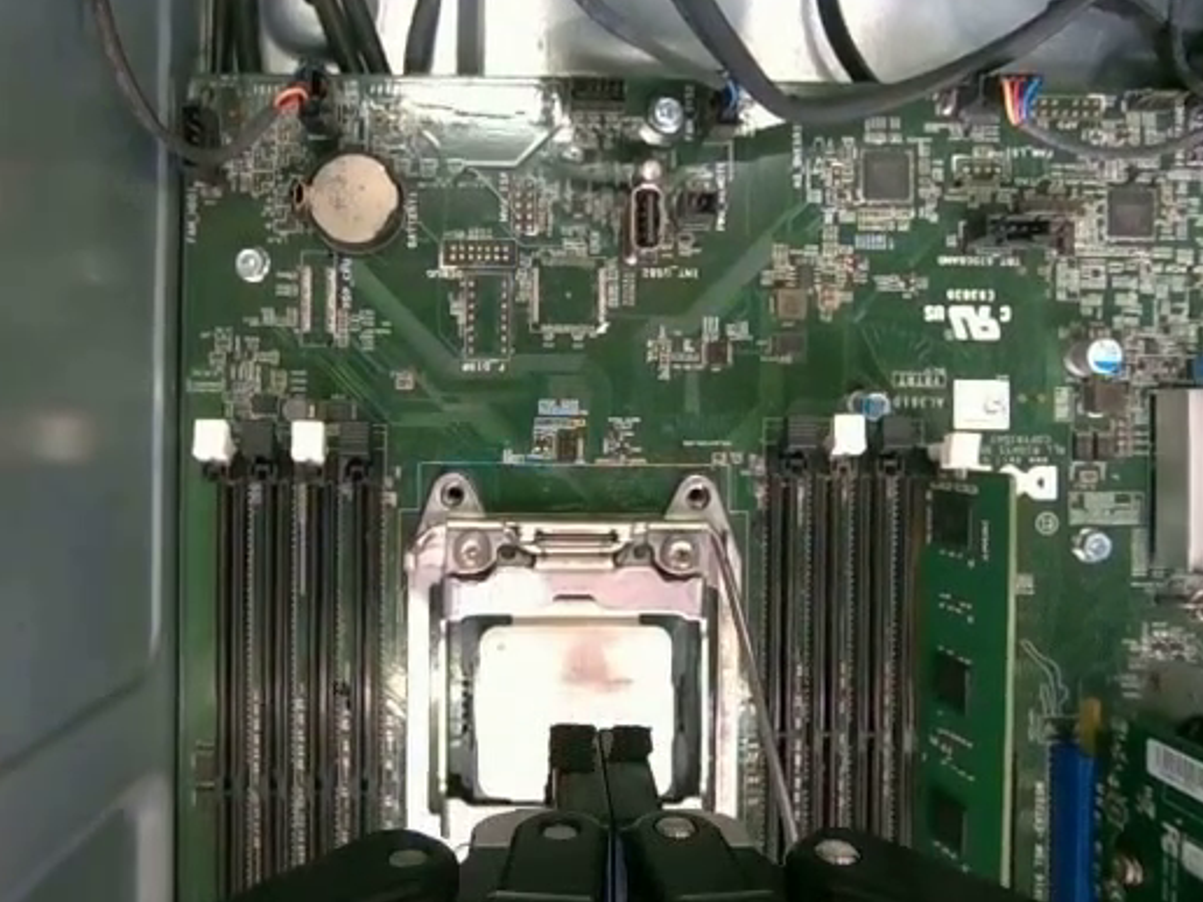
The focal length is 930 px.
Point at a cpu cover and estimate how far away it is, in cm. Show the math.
Position in the image: (567, 590)
Opposite edges: (409, 658), (737, 658)
Size in pixels = 737 − 409 = 328 px
True size ≈ 7.5 cm
Depth = focal length × true size / size in pixels = 930 × 7.5 / 328 = 21.3 cm
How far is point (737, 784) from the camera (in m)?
0.211
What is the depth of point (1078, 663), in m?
0.214
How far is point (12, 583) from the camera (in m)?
0.148
